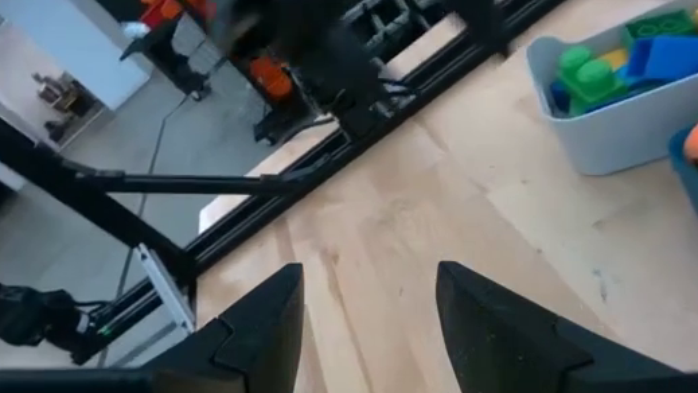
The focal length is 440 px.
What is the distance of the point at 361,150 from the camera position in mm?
640

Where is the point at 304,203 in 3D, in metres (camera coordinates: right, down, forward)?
(-0.067, 0.011, 0.645)

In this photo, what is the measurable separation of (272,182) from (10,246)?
5989 mm

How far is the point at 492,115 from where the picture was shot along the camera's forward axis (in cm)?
53.5

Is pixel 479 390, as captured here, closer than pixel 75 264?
Yes

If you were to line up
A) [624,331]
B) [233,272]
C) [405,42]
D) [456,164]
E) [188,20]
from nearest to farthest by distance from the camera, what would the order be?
[624,331]
[456,164]
[233,272]
[405,42]
[188,20]

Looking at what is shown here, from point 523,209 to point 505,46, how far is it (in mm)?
213

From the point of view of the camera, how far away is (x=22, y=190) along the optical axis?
17.926 feet

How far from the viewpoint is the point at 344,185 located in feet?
2.024

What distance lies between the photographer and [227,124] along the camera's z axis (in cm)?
351.5

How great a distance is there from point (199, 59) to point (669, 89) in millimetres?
2606

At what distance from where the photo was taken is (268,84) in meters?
2.697

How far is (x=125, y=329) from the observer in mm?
719

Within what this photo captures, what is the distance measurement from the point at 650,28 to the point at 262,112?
103.96 inches

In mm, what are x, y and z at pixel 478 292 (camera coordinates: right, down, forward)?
(25, 19, 85)

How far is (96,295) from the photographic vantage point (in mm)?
2900

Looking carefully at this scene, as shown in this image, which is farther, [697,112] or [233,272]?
[233,272]

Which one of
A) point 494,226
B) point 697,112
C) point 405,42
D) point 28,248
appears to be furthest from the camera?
point 28,248

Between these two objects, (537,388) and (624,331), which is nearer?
(537,388)

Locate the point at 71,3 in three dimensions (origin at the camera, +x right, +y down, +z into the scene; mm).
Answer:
(-2962, -2065, 4470)

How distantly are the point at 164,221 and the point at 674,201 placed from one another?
3105 millimetres

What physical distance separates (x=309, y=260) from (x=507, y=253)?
0.820 feet

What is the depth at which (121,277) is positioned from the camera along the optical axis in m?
2.850
